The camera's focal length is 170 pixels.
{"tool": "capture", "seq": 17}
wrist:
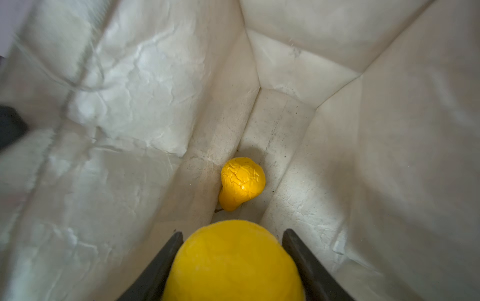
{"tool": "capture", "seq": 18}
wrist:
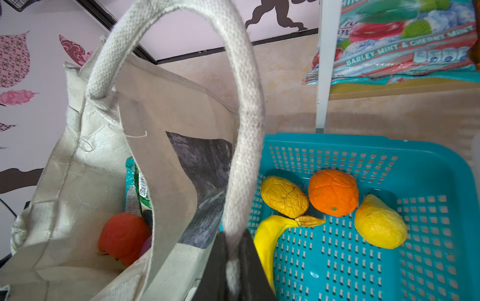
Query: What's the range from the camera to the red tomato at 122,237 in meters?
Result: Approximately 0.282 meters.
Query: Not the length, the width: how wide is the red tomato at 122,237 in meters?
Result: Approximately 0.071 meters.
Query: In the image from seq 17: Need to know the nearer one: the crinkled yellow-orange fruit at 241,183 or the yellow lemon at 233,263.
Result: The yellow lemon.
